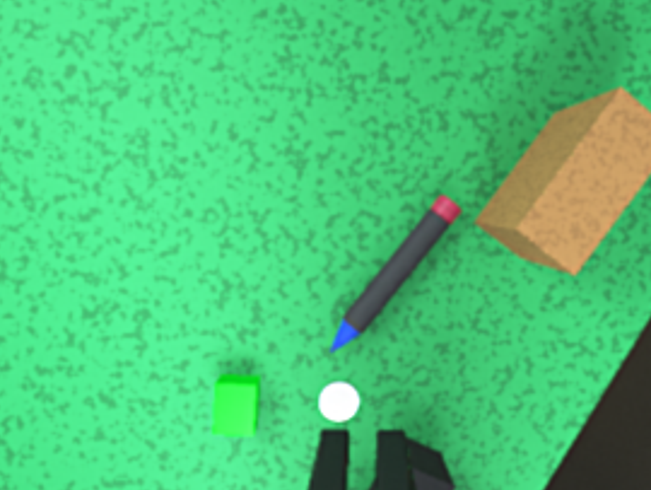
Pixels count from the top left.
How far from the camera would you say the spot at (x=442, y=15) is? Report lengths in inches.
11.3 in

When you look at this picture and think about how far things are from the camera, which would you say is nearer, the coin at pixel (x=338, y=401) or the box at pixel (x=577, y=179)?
the box

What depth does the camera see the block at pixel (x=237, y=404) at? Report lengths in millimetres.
297 mm

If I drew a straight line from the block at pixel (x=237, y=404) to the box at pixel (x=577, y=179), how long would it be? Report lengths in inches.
9.3 in

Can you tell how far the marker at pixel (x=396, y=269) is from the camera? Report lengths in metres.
0.286 m

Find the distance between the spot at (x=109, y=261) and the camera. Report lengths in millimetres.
308 mm

